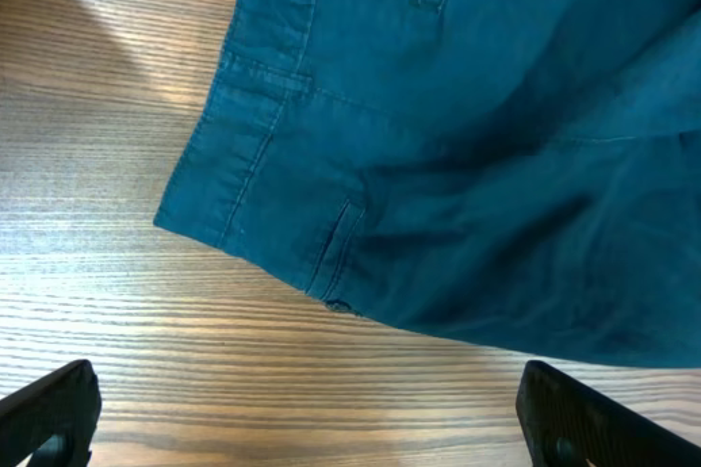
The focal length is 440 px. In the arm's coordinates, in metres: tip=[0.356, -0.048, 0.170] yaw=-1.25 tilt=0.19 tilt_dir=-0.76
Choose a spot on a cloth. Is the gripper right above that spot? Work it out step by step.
Cloth: at (463, 157)
Where the gripper would land: (260, 174)
Offset right in the image ~ 0.132 m
Offset up in the image ~ 0.007 m
Image right, in the arm's axes = (cos(yaw), sin(yaw)) = (cos(-1.25), sin(-1.25)) = (0.315, -0.949)
Image up, in the arm's axes = (-sin(yaw), cos(yaw)) = (0.949, 0.315)
Move = offset right * image right + offset up * image up = 0.132 * (0.315, -0.949) + 0.007 * (0.949, 0.315) = (0.048, -0.123) m
Goal = tip + move = (0.356, -0.048) + (0.048, -0.123) = (0.404, -0.171) m
Length of the move = sqrt(0.048**2 + (-0.123)**2) = 0.132 m
Lined up (within 0.02 m)? 0.132 >= 0.02, so no
